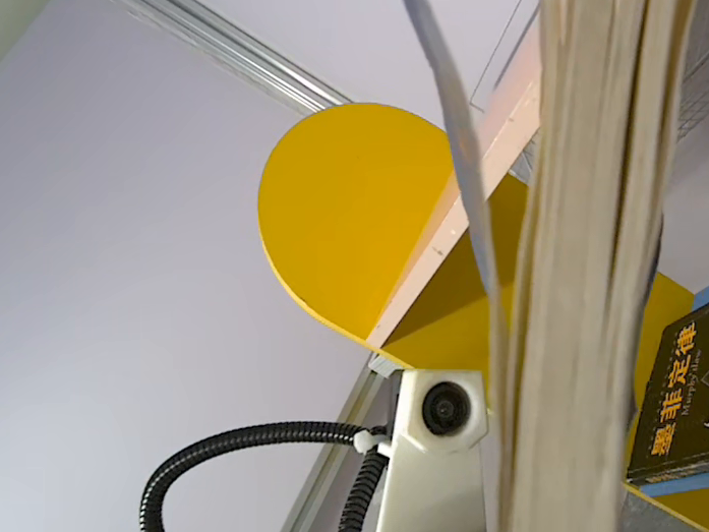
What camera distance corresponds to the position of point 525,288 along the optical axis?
2.79 inches

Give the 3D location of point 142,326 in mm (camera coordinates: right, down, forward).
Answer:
(-233, 72, 905)

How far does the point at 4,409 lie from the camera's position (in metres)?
0.86

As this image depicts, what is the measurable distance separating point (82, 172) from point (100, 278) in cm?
12.6

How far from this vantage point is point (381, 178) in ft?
1.94

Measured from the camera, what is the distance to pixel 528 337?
0.07 m

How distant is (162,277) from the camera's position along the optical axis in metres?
0.93

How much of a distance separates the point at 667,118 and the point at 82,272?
2.982 feet

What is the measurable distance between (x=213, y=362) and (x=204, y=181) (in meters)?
0.22

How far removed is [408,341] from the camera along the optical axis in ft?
1.82

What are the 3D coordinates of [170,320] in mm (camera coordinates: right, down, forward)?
(-205, 66, 909)

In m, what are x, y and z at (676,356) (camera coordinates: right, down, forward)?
(0.282, 0.073, 0.551)

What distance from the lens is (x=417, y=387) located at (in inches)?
11.15

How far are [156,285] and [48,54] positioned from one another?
0.30 metres

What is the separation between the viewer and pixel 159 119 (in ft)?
3.24

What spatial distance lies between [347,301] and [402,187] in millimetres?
105

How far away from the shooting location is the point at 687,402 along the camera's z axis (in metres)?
0.51

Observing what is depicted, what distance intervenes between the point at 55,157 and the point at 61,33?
6.12 inches
